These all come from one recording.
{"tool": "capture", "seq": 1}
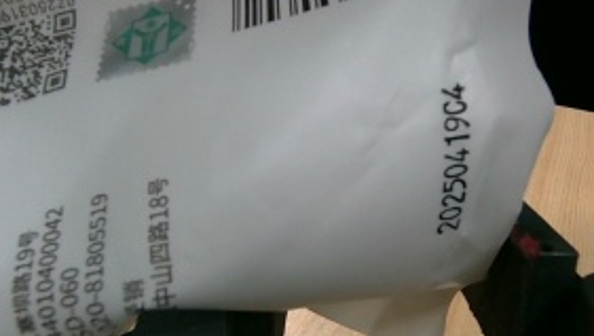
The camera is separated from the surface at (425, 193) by 63 mm.
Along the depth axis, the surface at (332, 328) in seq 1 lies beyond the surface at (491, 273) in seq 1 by 126 mm.
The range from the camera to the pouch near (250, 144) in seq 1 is 65 mm.
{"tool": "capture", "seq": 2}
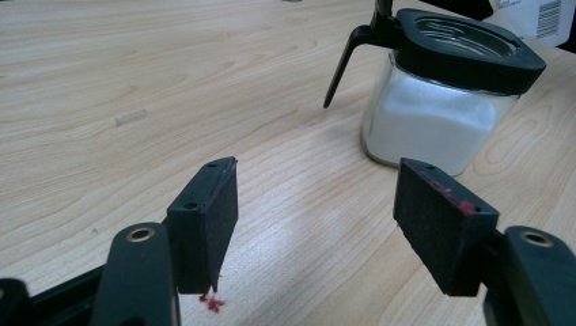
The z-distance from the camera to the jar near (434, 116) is 171 mm.
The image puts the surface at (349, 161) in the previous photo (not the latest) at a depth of 62 mm.
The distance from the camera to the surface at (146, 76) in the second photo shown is 249 mm.
